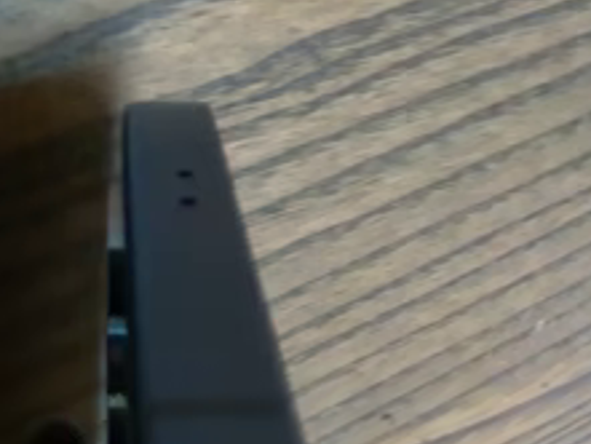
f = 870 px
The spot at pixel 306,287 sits 126mm from the camera.
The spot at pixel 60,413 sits 107mm from the camera.
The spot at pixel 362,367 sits 145mm from the camera.
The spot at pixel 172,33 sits 91mm from the camera.
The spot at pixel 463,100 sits 128mm from the camera.
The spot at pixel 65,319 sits 100mm from the camera.
